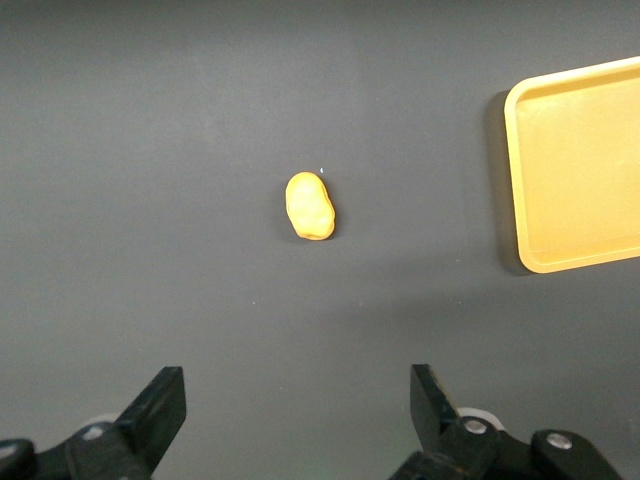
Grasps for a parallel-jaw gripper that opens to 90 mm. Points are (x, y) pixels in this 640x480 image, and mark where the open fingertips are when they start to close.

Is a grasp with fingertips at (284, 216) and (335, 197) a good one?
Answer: Yes

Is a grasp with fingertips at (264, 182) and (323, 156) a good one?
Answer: No

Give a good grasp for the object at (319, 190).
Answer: [[283, 217], [336, 196]]

